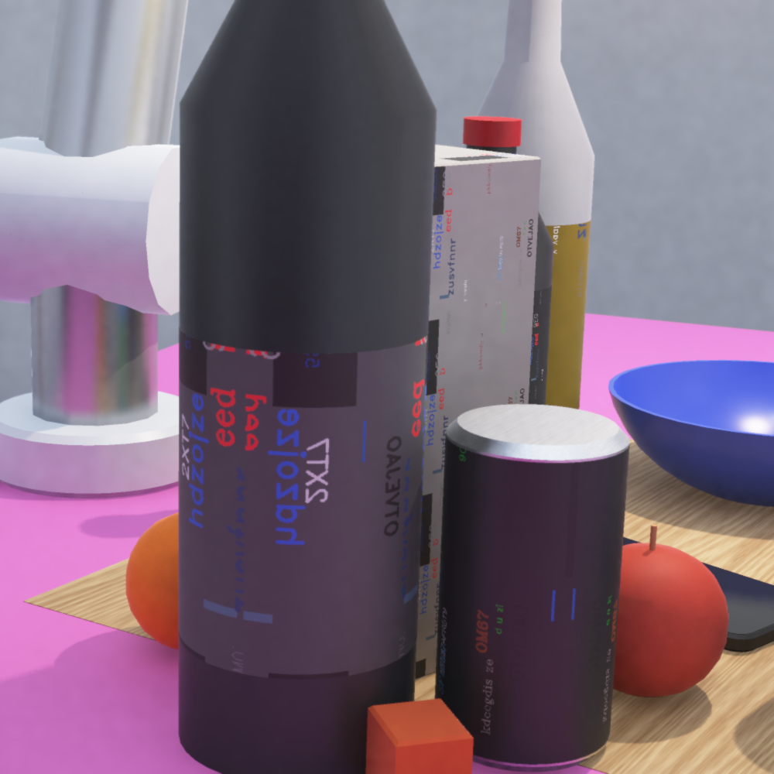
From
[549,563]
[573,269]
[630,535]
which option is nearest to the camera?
[549,563]

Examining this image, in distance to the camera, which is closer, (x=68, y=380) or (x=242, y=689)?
(x=242, y=689)

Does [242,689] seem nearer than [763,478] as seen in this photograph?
Yes

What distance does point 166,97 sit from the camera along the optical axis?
90.7cm

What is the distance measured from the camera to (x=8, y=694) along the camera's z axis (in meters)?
0.641

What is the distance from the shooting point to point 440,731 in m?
0.557

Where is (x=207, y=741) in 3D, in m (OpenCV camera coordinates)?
(-0.064, 0.126, 0.583)

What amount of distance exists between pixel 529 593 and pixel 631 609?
76 mm

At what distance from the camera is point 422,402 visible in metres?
0.575

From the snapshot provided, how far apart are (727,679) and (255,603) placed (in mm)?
223

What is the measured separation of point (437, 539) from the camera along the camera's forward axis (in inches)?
25.94

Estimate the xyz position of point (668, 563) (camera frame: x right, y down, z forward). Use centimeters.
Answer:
(11.0, 6.9, 64.2)

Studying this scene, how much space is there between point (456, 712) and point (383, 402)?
4.82 inches

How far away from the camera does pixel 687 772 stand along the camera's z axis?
593 millimetres

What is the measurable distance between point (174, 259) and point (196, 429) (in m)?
0.351

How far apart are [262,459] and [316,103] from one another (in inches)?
4.69

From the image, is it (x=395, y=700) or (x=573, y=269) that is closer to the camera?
(x=395, y=700)

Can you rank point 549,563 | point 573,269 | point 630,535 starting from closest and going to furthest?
point 549,563 < point 630,535 < point 573,269

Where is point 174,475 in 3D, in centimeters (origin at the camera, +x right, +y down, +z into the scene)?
(-11.8, 4.9, 90.9)

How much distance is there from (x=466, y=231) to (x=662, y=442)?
11.72 inches

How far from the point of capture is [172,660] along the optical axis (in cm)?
67.9

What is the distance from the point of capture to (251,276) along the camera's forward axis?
535mm

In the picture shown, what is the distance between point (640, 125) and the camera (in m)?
3.212
